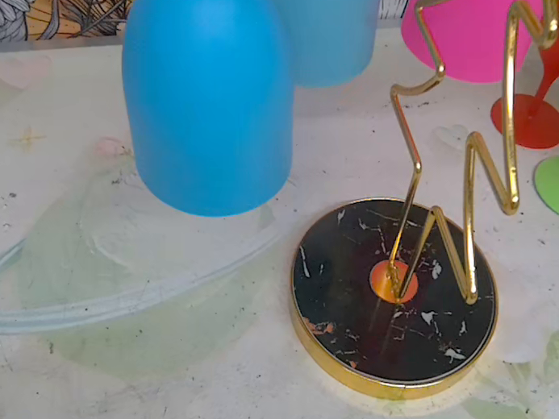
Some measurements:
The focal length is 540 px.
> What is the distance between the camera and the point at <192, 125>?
Approximately 0.229 m.
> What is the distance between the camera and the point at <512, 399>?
Approximately 0.357 m.
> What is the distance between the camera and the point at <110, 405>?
Approximately 0.355 m.
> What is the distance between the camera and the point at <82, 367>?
Approximately 0.371 m.
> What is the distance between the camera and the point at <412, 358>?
Approximately 0.355 m.
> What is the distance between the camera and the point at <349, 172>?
Approximately 0.490 m.
